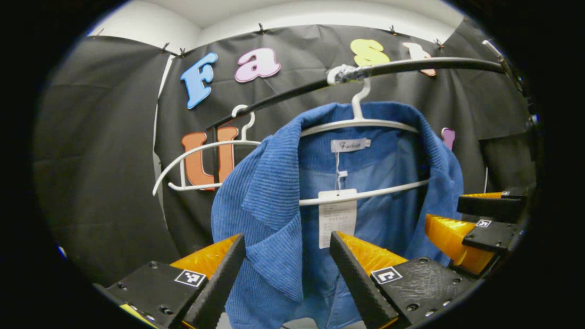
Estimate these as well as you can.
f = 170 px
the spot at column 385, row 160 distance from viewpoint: 18.6 cm
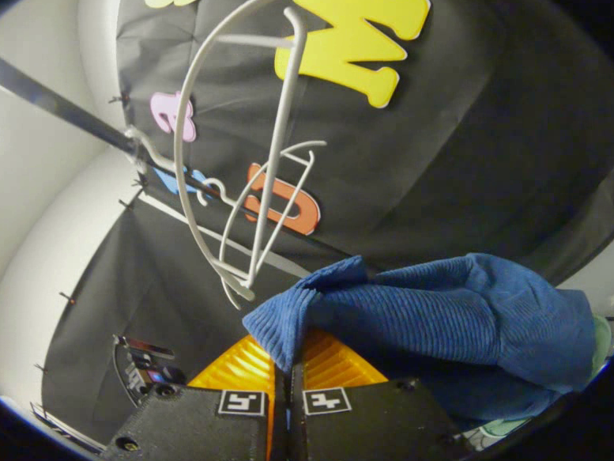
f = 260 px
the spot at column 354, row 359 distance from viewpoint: 9.9 cm
